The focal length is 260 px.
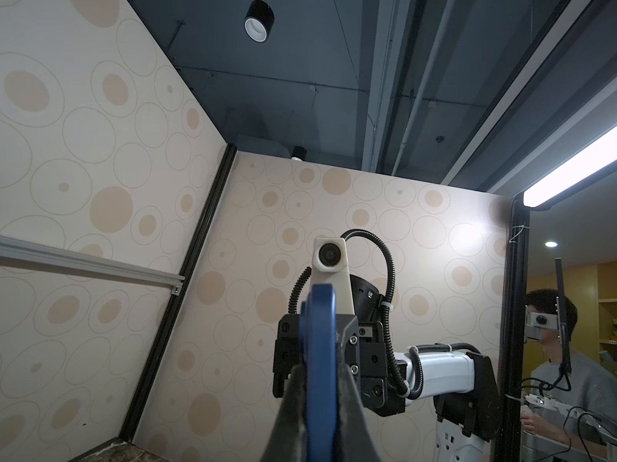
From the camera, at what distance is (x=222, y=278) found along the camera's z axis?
88.7cm

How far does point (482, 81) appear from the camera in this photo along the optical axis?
241.5cm

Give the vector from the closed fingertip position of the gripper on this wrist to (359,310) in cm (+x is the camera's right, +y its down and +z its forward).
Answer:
(6.1, 4.1, 22.4)

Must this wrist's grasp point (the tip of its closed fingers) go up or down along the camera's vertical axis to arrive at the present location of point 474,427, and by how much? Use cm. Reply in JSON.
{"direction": "down", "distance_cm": 24.4}

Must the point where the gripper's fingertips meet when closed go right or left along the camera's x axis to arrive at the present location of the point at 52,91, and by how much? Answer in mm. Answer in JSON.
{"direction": "left", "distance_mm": 452}

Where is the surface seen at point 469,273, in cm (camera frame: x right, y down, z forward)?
(48.6, 12.1, 76.8)

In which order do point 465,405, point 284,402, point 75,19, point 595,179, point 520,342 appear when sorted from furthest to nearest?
point 520,342
point 595,179
point 75,19
point 465,405
point 284,402

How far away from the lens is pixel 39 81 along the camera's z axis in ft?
1.481

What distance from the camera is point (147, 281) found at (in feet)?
2.502

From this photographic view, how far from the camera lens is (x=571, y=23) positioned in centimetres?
132.8

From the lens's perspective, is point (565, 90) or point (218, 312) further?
point (565, 90)

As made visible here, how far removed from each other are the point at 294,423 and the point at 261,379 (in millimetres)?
823

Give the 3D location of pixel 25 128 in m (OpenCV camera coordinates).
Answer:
(-0.472, -0.161, 0.449)

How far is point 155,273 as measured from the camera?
29.55 inches

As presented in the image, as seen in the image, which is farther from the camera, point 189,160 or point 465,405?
point 189,160

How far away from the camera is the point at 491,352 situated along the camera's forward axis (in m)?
0.708

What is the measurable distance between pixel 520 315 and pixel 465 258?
0.190 metres

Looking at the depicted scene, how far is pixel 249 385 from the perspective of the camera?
0.790 m

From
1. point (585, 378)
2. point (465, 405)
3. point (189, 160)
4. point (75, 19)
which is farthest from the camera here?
point (585, 378)

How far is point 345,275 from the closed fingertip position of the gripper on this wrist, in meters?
0.169

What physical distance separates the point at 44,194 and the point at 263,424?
0.735 metres

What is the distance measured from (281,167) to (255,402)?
0.720 m

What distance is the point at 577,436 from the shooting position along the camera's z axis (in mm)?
735

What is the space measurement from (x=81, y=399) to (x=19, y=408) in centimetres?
13.3

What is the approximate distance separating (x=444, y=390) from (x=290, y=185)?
720mm

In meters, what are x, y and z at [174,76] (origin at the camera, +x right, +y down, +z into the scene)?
(-0.358, -0.386, 0.705)

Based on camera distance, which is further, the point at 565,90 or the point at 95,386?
the point at 565,90
